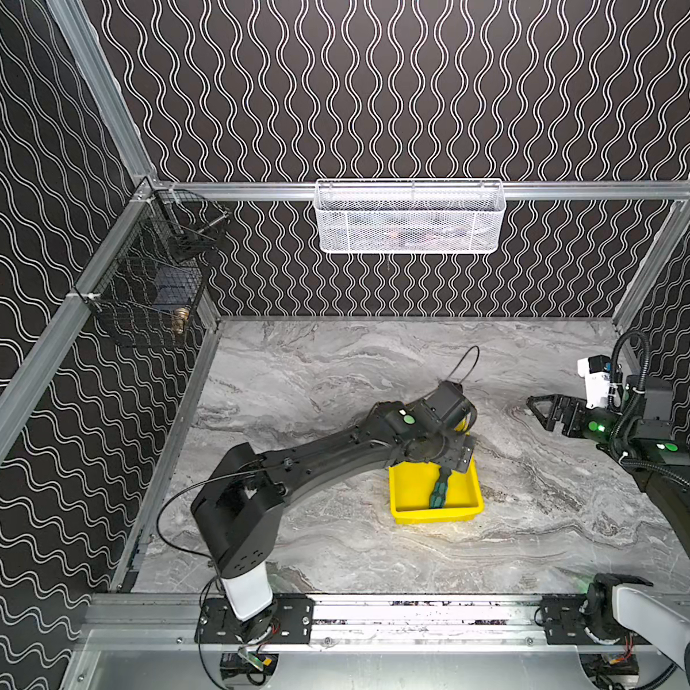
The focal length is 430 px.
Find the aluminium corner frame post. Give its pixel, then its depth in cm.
(681, 214), 97.6 cm
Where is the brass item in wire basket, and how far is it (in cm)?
(180, 314), 82.9 cm
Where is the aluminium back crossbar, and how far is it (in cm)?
(161, 189), 92.8 cm
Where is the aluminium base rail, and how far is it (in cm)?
(127, 623), 77.3 cm
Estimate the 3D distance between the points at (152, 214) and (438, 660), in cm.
102.7
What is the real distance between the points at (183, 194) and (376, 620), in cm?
94.8
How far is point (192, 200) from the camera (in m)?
0.94
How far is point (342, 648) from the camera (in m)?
0.74
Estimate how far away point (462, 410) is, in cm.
65.5
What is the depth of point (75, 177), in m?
0.74
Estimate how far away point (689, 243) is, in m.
1.00
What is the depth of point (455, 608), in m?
0.78
